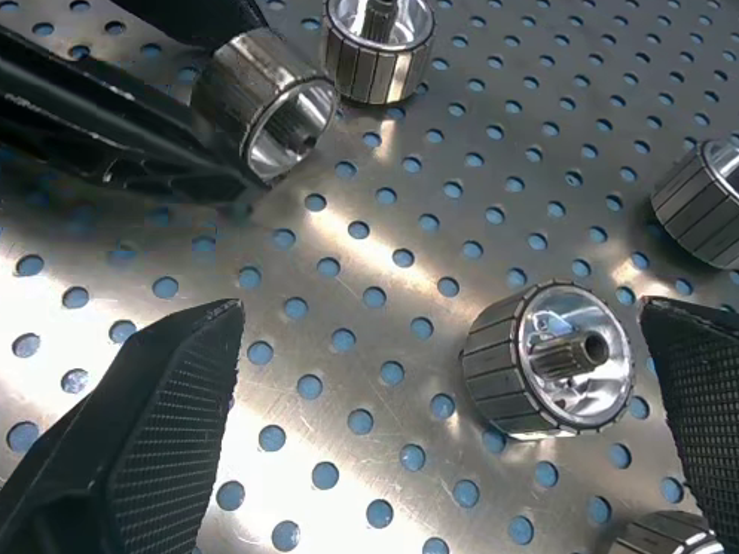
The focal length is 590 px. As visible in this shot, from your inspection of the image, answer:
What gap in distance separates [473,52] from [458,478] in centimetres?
15.3

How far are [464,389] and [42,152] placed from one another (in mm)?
118

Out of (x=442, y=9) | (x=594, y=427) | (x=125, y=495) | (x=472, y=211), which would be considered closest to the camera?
(x=125, y=495)

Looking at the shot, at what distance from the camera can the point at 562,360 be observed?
0.133 meters

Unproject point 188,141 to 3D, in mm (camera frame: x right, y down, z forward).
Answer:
(-43, -32, 137)

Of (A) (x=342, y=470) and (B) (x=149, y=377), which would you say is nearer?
(B) (x=149, y=377)

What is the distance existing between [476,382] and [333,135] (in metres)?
0.091

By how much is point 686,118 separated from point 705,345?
17.5 cm

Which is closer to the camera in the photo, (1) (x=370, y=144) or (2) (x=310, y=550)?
(2) (x=310, y=550)

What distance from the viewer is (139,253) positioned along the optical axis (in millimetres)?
156

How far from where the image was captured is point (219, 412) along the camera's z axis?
93 mm

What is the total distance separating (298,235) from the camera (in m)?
0.168

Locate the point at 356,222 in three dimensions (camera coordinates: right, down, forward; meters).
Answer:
(-0.004, -0.017, 0.174)

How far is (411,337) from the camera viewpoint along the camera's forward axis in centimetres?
16.2

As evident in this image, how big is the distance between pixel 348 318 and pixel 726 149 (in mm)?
132

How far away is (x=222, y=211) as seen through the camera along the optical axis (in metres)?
0.166

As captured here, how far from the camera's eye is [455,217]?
0.182 m

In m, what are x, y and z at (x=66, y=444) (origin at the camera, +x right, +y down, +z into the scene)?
(-0.032, 0.018, 0.063)

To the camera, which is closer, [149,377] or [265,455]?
[149,377]

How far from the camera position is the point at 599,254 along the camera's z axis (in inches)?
7.41

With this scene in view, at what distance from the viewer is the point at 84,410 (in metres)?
0.068

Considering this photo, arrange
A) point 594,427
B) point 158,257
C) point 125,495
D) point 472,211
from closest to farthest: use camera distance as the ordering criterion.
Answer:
point 125,495
point 594,427
point 158,257
point 472,211

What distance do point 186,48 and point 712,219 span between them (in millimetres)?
176
